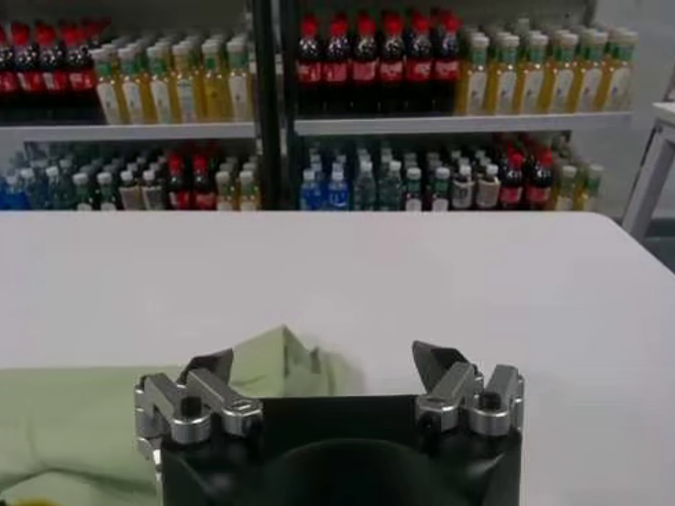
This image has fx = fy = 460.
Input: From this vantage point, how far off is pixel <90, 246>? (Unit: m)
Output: 0.50
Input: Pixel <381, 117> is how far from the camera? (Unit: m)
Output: 1.21
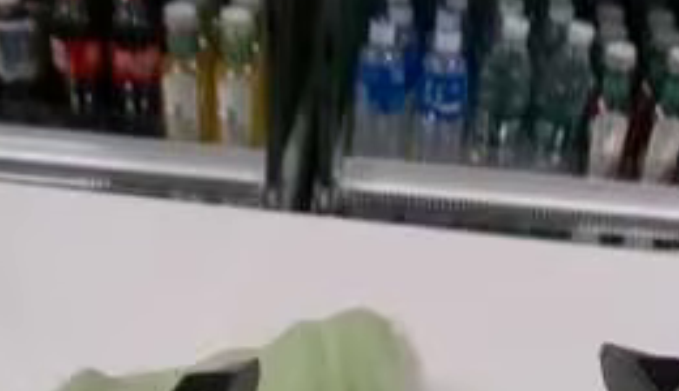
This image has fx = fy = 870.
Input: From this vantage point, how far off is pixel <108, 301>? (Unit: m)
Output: 0.31
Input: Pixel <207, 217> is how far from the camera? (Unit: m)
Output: 0.36
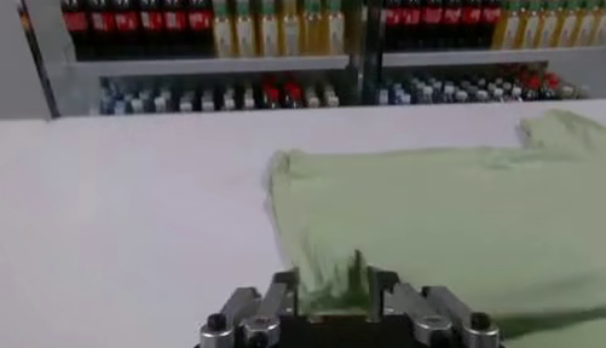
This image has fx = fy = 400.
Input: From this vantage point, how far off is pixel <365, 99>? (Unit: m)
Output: 1.32
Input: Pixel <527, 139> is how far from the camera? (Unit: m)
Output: 0.56
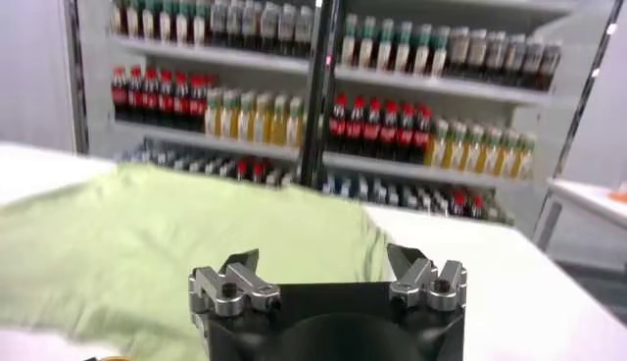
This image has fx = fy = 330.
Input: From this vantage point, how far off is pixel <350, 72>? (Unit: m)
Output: 1.15
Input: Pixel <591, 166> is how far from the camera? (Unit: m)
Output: 1.92
